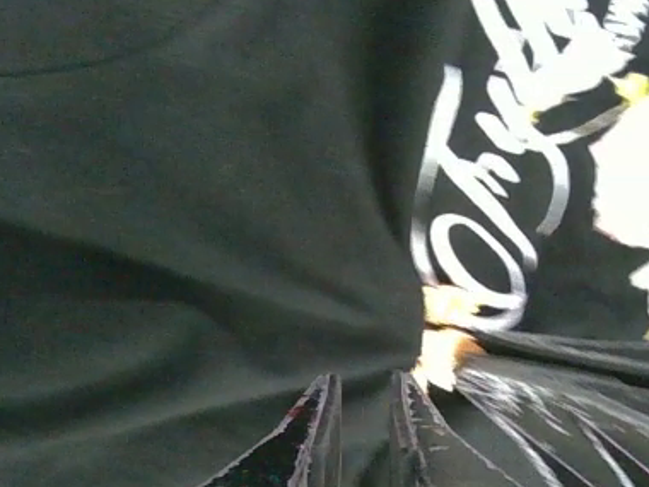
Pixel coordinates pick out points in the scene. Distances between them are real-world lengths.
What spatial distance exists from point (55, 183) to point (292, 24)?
0.066 m

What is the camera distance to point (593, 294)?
23.6 centimetres

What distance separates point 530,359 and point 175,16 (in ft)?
0.423

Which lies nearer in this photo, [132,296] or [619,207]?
[132,296]

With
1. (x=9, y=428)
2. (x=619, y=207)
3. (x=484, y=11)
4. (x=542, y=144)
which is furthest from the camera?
(x=619, y=207)

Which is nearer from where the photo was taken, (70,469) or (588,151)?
(70,469)

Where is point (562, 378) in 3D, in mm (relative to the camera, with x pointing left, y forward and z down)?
(-65, 176, 37)

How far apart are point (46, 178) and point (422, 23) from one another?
0.101 metres

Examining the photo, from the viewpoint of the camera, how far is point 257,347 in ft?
0.590

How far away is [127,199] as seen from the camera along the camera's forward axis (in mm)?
161

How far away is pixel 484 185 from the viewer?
201 millimetres

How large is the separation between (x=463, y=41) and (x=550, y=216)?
66 millimetres

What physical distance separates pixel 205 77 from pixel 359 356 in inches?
3.37

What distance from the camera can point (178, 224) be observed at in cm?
16.6

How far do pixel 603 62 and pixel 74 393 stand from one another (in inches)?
7.09

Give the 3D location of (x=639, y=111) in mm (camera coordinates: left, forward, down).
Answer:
(-105, 220, -44)

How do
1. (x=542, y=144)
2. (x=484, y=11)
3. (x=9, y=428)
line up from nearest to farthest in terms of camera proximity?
(x=9, y=428) < (x=484, y=11) < (x=542, y=144)

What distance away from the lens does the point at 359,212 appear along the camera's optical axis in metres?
0.186

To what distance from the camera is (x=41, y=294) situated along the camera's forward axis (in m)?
0.158

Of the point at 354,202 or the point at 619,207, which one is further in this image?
the point at 619,207

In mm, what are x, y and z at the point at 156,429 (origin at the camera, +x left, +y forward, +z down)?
(45, 179, 50)

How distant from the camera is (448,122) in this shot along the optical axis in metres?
0.191

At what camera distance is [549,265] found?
0.734ft
